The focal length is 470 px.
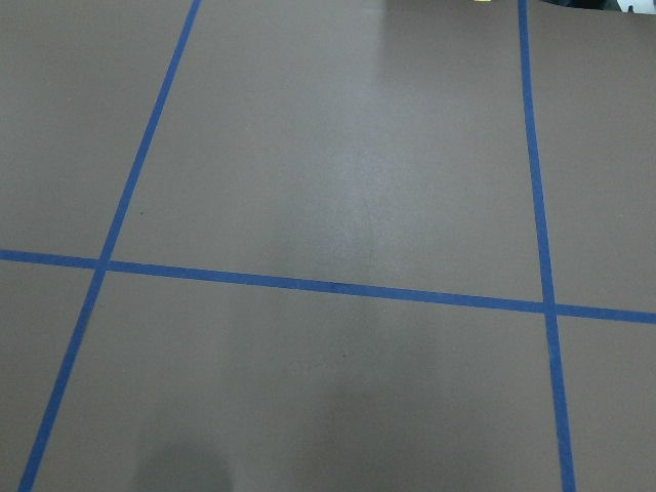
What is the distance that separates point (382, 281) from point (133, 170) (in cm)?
27.2

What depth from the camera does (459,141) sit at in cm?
49.0

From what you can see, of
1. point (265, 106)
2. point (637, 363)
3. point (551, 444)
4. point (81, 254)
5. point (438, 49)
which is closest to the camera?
point (551, 444)

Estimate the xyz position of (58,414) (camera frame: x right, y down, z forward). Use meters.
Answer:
(-0.213, 0.135, 0.373)

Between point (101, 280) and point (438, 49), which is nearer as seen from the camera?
point (101, 280)

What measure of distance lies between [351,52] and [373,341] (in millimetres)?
338

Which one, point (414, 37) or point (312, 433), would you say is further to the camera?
point (414, 37)

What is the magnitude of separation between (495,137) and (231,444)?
38.5cm

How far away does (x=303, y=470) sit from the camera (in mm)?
355

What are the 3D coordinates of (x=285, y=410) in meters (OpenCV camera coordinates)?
(-0.034, 0.132, 0.374)

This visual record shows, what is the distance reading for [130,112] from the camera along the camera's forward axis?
50.8 centimetres

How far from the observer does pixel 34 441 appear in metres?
0.365

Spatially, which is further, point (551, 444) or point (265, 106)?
point (265, 106)

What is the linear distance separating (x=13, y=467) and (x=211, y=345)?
0.555 feet

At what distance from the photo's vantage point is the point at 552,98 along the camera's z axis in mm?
515

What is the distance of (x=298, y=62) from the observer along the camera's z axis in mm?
540

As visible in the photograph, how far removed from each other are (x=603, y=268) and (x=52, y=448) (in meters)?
0.485

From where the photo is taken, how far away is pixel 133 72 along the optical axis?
53.3 cm

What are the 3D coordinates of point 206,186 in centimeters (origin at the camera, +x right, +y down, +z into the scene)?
(-12.0, -5.7, 46.7)

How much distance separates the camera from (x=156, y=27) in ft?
1.853

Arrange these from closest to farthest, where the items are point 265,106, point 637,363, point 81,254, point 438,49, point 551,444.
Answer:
point 551,444 → point 637,363 → point 81,254 → point 265,106 → point 438,49

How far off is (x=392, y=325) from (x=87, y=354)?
0.257m

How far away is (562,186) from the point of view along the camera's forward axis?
466 mm
